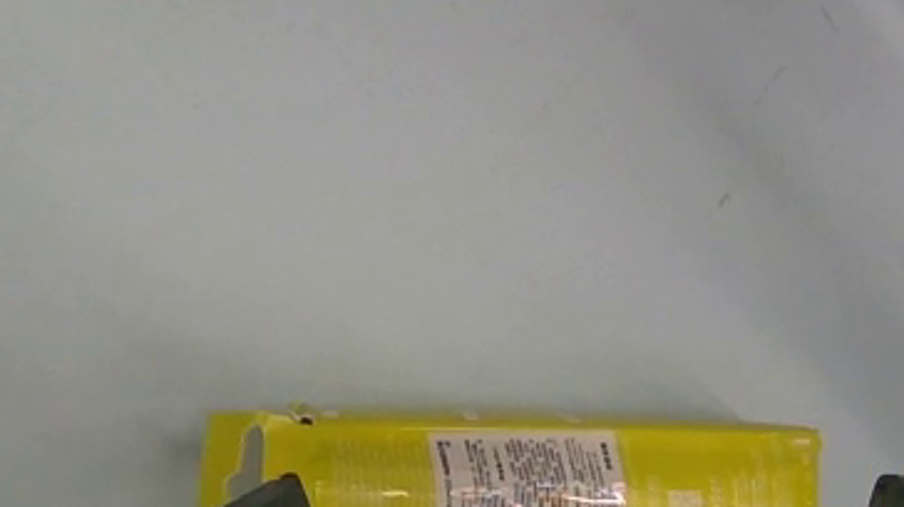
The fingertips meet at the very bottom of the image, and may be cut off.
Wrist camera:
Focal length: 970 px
Operator: At what distance from the camera does the yellow carton at [458, 485] appear in mm? Use a full sentence.
Robot: Along the camera's viewing axis, the yellow carton at [458, 485] is 245 millimeters out.
Operator: If the gripper were to line up with the yellow carton at [458, 485], would it shift left or right? Use a full sentence.
Robot: To grasp the yellow carton at [458, 485], the jaws have to slide left.
